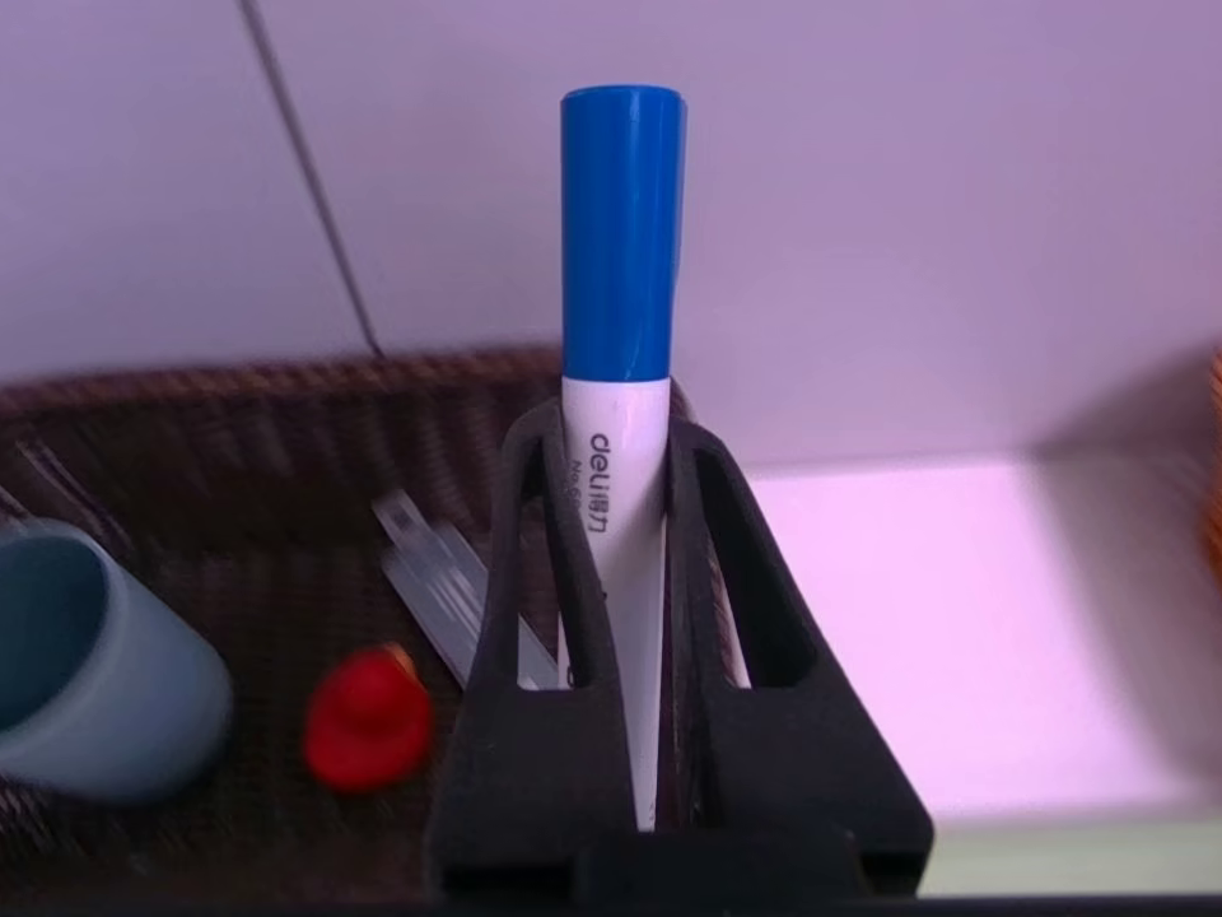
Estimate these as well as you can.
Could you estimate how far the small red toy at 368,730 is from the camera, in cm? It's roughly 31.5 cm from the lens.
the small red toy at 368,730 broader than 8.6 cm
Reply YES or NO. NO.
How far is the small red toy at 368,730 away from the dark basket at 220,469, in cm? Close to 12.3 cm.
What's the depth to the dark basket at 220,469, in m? Approximately 0.342 m.
